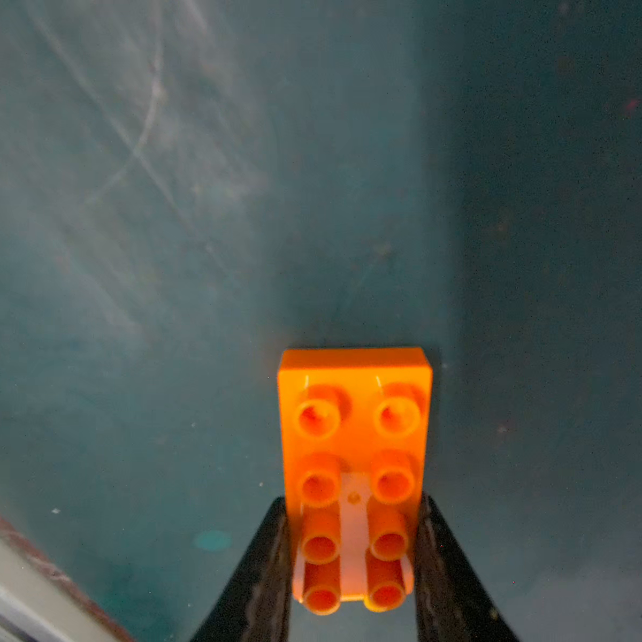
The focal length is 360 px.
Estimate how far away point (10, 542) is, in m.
0.118
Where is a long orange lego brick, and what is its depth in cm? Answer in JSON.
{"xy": [354, 423], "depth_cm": 7.8}
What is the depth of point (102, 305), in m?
0.075
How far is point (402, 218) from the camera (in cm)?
7.0
